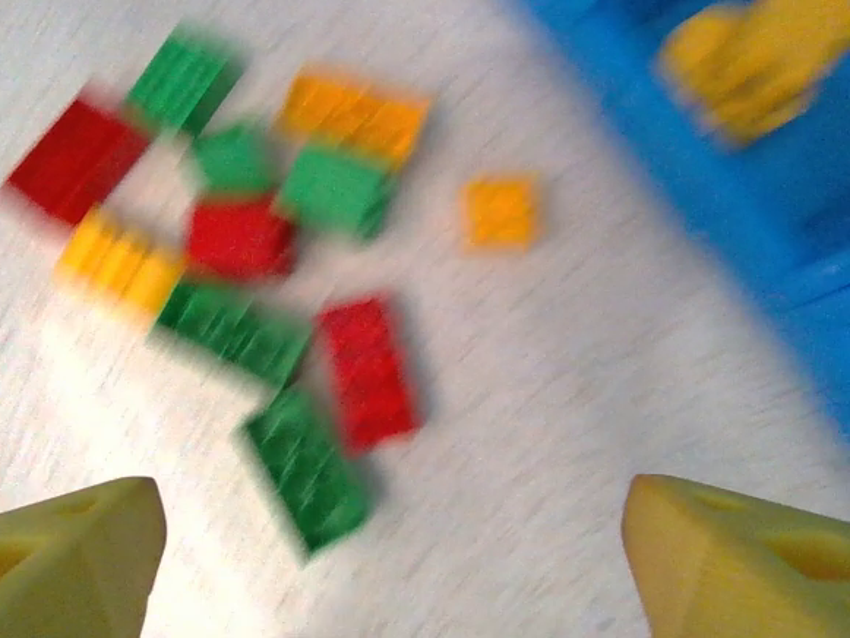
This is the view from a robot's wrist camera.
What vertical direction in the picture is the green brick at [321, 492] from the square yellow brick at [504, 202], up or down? Down
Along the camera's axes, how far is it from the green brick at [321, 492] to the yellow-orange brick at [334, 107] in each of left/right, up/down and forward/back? Right 3 millimetres; up 170 millimetres; forward 24 millimetres
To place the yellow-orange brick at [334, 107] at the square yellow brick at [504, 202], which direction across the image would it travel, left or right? Right
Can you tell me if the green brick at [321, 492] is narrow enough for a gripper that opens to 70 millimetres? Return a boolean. True
